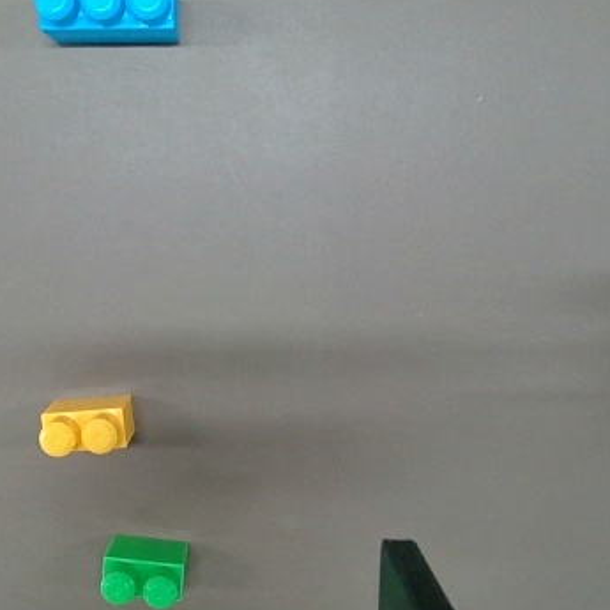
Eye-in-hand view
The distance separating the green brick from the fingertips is 0.392 meters.
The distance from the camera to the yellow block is 0.496 meters.
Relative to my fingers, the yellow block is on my left.
